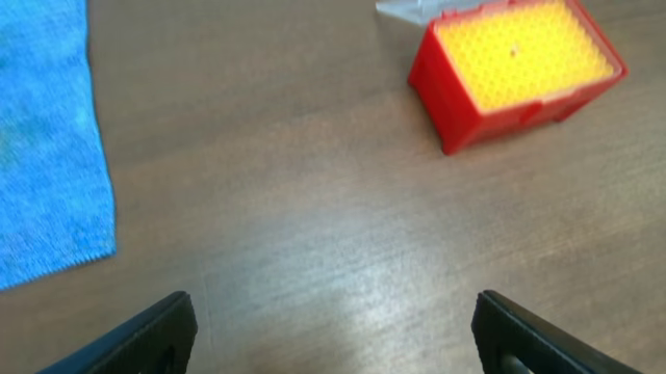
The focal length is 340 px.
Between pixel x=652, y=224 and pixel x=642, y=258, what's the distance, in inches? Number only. 1.2
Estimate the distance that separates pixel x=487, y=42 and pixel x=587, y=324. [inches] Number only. 8.4
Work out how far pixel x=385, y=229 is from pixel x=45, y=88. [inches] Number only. 11.4
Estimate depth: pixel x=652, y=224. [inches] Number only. 10.3
